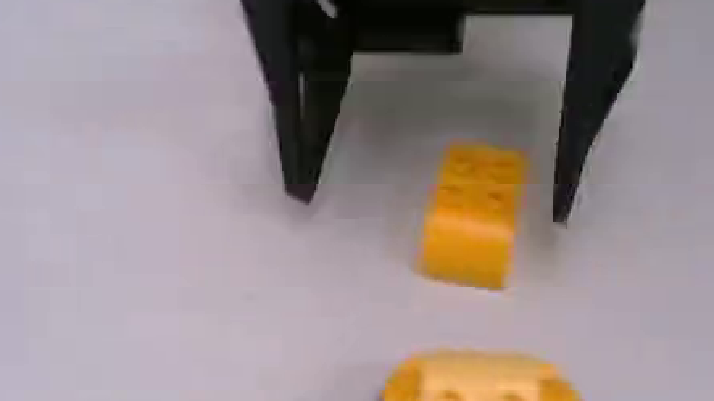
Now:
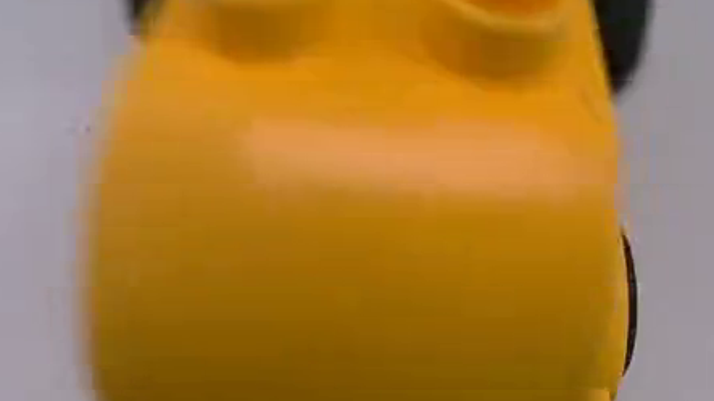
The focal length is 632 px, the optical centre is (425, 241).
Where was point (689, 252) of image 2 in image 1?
out of view
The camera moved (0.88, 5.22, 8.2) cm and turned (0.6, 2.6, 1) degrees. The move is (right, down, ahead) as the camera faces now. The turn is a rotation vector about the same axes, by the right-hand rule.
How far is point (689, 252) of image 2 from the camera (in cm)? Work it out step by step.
Same point in image 1: out of view, so can't triangulate
Depth ≈ 12.8 cm
